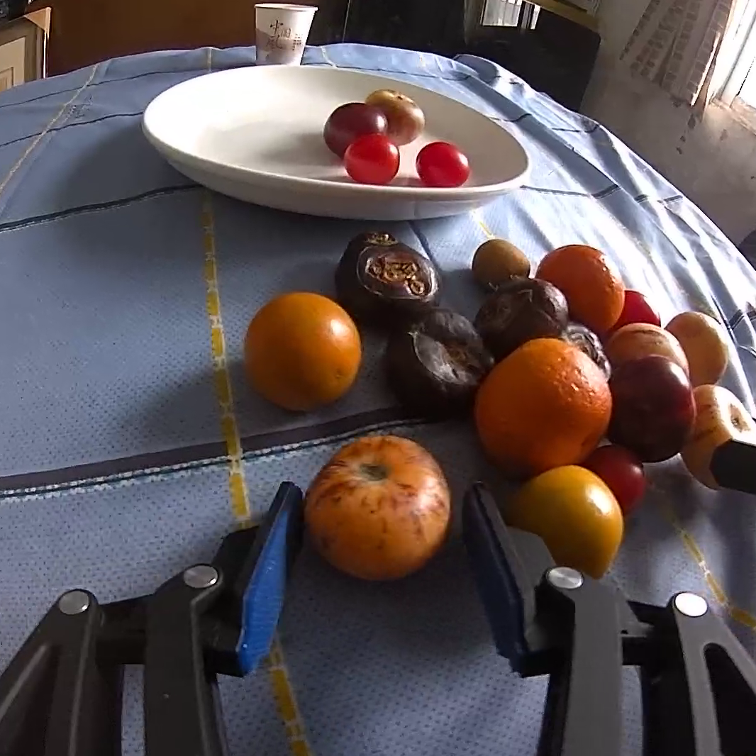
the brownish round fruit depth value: 24.9 cm
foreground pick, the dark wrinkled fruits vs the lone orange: the lone orange
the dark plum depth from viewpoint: 22.6 cm
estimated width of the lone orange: 3.7 cm
